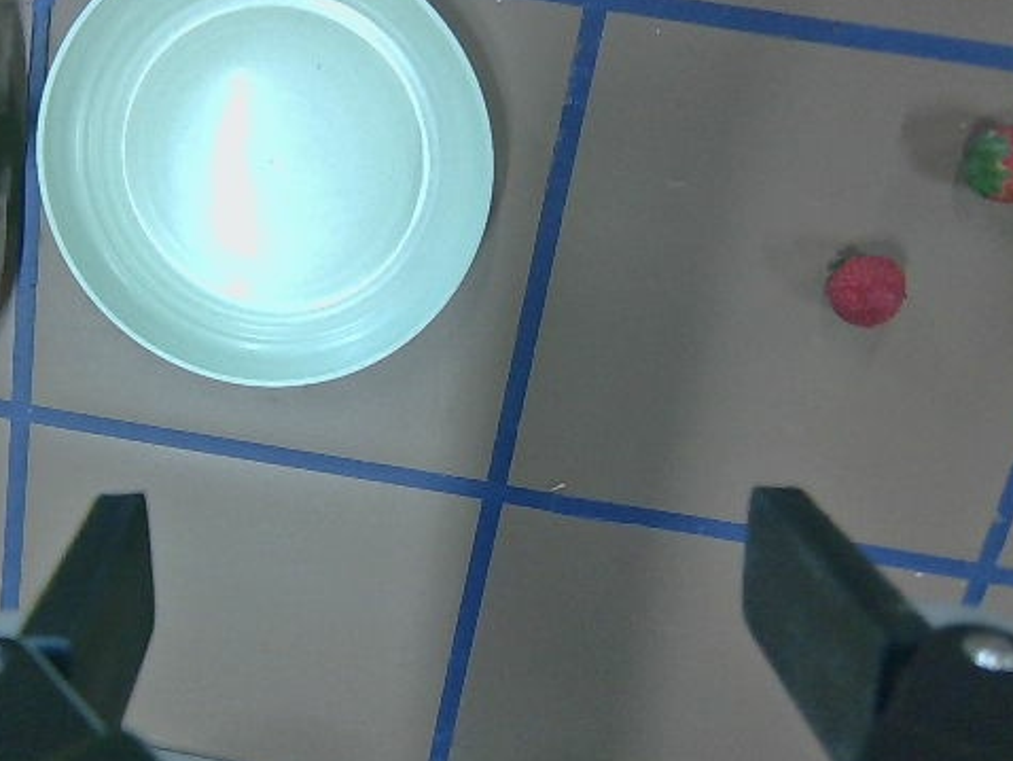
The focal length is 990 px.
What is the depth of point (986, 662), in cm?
9.6
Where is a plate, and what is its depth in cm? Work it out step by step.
Location: (265, 155)
Edge pixels: (39, 156), (490, 156)
Apparent size = 490 - 39 = 451 px
True size ≈ 19.5 cm
Depth = focal length · true size / apparent size = 990 · 19.5 / 451 = 42.8 cm
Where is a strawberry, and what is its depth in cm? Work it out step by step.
Location: (863, 285)
Edge pixels: (866, 255), (866, 325)
Apparent size = 325 - 255 = 70 px
True size ≈ 3.0 cm
Depth = focal length · true size / apparent size = 990 · 3.0 / 70 = 42.4 cm
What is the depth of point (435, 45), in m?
0.411
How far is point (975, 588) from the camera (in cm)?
48.1
